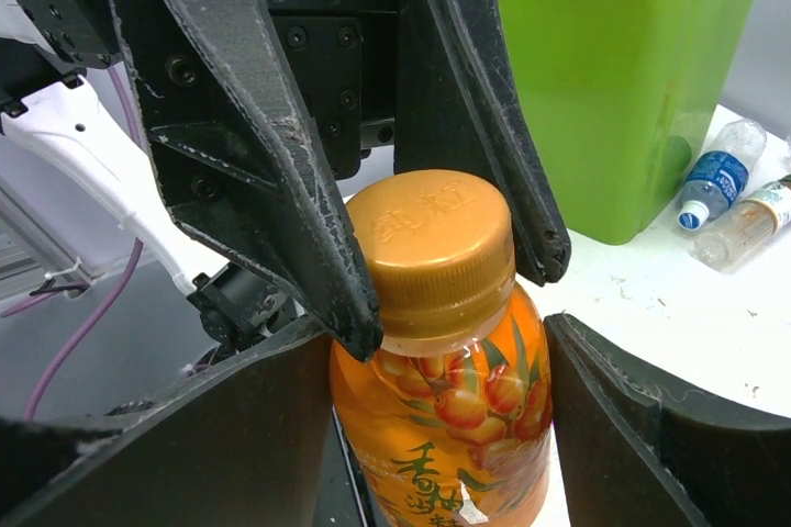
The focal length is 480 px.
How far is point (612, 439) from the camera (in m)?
0.09
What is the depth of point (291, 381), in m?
0.10
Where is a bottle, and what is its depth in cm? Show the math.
Pixel: (717, 176)
Edge pixels: (699, 159), (742, 192)
Size in the image = √((742 - 699)² + (192 - 159)²) = 54 px
True size ≈ 6.6 cm
Distance from the camera = focal length × true size / size in the image = 480 × 6.6 / 54 = 58.7 cm
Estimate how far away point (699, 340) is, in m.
0.50
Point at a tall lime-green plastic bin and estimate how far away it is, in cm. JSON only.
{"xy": [621, 60], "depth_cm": 43.6}
